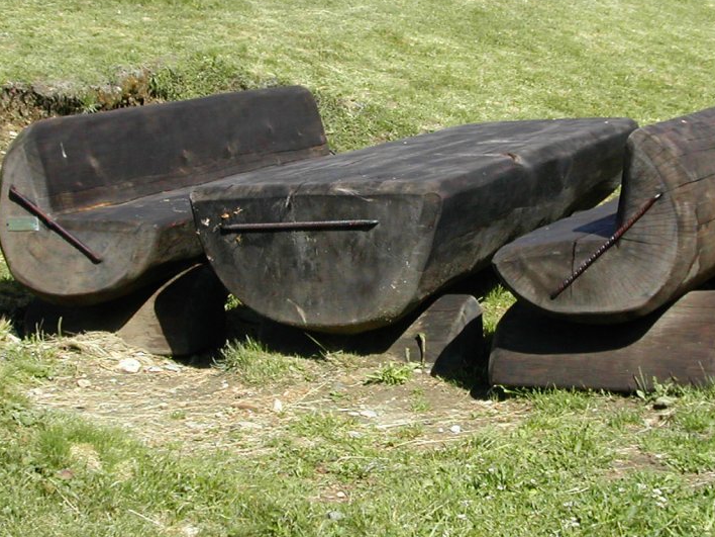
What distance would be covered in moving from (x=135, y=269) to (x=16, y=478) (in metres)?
1.78

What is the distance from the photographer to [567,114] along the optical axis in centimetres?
1202

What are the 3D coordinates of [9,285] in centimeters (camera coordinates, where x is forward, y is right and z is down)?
(719, -206, 10)

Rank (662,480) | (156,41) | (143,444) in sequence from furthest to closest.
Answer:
1. (156,41)
2. (143,444)
3. (662,480)

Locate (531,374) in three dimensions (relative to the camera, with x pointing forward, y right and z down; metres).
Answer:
(5.03, 0.72, 0.44)

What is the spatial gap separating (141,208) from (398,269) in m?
1.72

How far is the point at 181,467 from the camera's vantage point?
4442 mm

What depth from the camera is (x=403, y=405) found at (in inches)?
206

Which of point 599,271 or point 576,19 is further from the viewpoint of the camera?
point 576,19

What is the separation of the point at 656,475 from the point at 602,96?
914cm

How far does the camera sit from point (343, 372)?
18.5 feet

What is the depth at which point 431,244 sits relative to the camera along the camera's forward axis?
5.18 m

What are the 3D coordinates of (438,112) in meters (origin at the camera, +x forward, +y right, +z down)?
(11.52, 0.78, -1.48)

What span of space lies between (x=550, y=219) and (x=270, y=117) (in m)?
2.23

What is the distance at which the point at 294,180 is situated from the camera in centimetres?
557

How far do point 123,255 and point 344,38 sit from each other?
311 inches

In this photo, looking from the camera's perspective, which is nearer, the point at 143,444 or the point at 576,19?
the point at 143,444

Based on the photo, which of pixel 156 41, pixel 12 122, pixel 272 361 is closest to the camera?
pixel 272 361

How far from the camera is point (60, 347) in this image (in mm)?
6152

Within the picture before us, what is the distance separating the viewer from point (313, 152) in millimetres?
8139

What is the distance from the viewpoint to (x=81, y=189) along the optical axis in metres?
6.53

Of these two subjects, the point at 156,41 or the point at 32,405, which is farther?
the point at 156,41

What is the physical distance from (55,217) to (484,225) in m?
2.21
